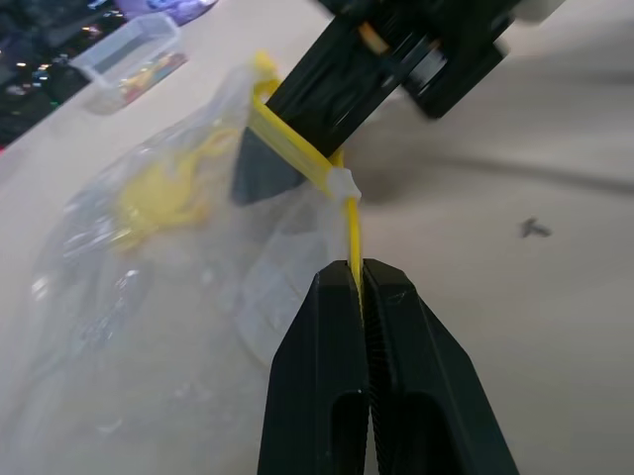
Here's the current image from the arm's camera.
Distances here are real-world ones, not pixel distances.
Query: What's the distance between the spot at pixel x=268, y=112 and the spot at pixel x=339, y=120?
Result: 2.5 cm
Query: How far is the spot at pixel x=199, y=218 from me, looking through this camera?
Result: 19.7 cm
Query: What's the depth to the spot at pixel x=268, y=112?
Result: 13.4 cm
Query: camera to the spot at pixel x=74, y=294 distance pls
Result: 19.9 cm
